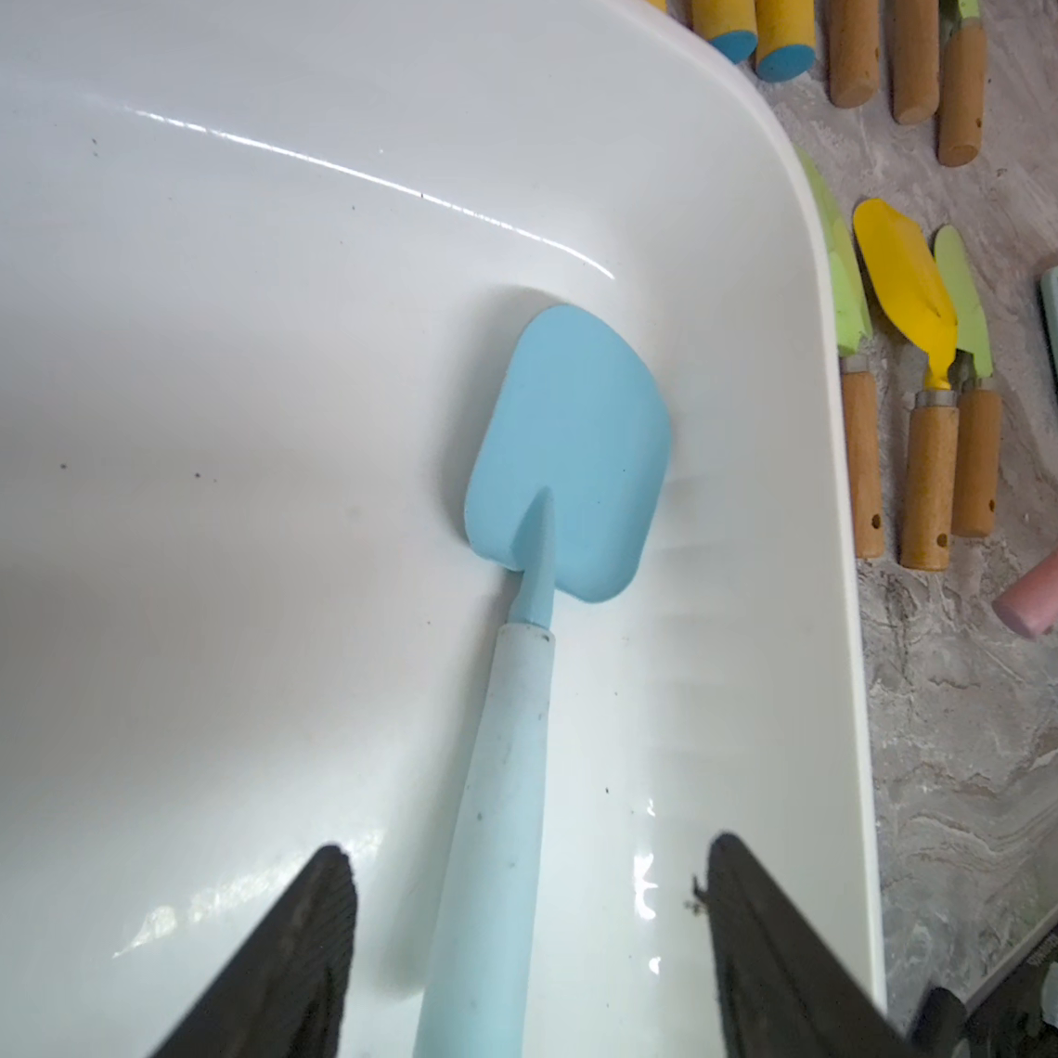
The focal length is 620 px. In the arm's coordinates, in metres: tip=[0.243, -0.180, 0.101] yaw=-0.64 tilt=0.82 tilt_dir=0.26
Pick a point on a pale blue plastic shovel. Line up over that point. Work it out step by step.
Pale blue plastic shovel: pixel (568, 471)
Spot straight below the gripper: (357, 762)
Gap right in the picture ≈ 0.059 m
Gap up in the picture ≈ 0.076 m
Picture right, in the arm's axes = (cos(yaw), sin(yaw)) = (cos(-0.64), sin(-0.64)) = (0.802, -0.597)
Picture up, in the arm's axes = (-sin(yaw), cos(yaw)) = (0.597, 0.802)
Move = gap right × picture right + gap up × picture up = 0.059 × (0.802, -0.597) + 0.076 × (0.597, 0.802) = (0.093, 0.026) m
New position = tip + move = (0.243, -0.180) + (0.093, 0.026) = (0.336, -0.154) m
Distance to move = √(0.093² + 0.026²) = 0.097 m
Lined up before moving (within 0.02 m)? 0.097 ≥ 0.02, so no
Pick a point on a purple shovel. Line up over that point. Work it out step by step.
Purple shovel: pixel (1038, 599)
Spot straight below the gripper: (357, 762)
Gap right in the picture ≈ 0.355 m
Gap up in the picture ≈ 0.040 m
Picture right, in the arm's axes = (cos(yaw), sin(yaw)) = (cos(-0.64), sin(-0.64)) = (0.802, -0.597)
Picture up, in the arm's axes = (-sin(yaw), cos(yaw)) = (0.597, 0.802)
Move = gap right × picture right + gap up × picture up = 0.355 × (0.802, -0.597) + 0.040 × (0.597, 0.802) = (0.309, -0.180) m
New position = tip + move = (0.243, -0.180) + (0.309, -0.180) = (0.552, -0.360) m
Distance to move = √(0.309² + (-0.180)²) = 0.358 m
Lined up before moving (within 0.02 m)? 0.358 ≥ 0.02, so no
